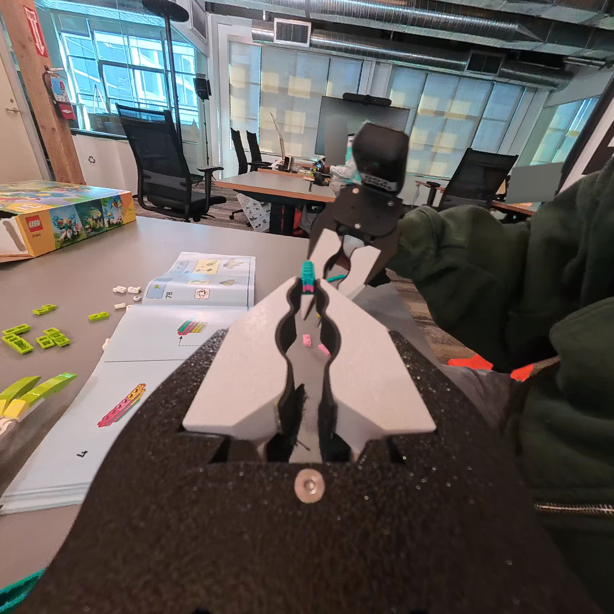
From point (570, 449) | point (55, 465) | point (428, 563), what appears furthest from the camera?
point (570, 449)

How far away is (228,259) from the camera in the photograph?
45.5cm

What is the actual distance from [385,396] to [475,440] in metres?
0.022

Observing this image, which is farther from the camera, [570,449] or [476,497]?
[570,449]

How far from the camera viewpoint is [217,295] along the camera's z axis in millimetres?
319

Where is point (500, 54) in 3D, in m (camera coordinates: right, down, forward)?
(3.511, -4.564, 4.663)

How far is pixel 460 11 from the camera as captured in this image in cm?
374.7

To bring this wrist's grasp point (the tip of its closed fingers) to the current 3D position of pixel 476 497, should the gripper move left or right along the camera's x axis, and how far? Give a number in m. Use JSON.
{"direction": "right", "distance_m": 0.034}

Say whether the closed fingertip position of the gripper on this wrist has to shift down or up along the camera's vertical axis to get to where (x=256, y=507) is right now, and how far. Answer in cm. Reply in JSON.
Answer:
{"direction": "down", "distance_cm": 5.1}

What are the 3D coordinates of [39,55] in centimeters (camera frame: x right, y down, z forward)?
(-236.6, -221.9, 227.6)

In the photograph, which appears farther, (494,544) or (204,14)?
(204,14)

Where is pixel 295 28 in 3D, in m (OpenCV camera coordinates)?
(-0.202, -5.083, 4.709)

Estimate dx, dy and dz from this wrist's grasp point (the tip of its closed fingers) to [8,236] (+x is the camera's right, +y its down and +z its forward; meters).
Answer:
(-0.399, -0.079, 0.192)

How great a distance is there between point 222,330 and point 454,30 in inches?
241.75

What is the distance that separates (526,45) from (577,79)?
5.553 feet

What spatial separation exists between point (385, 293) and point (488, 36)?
6029 mm

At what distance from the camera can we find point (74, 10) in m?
3.857

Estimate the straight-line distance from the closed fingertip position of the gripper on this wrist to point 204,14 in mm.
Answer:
7628

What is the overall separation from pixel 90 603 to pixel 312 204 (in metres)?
1.924

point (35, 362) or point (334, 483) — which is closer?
point (334, 483)

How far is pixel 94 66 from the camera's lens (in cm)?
430.9

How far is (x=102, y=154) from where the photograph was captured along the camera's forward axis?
136.35 inches

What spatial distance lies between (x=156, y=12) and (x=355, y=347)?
4000 mm

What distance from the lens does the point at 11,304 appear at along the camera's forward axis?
0.273 m

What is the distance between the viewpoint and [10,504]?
0.434 feet

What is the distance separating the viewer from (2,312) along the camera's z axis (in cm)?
26.1

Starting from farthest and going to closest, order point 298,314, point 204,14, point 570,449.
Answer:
point 204,14, point 298,314, point 570,449
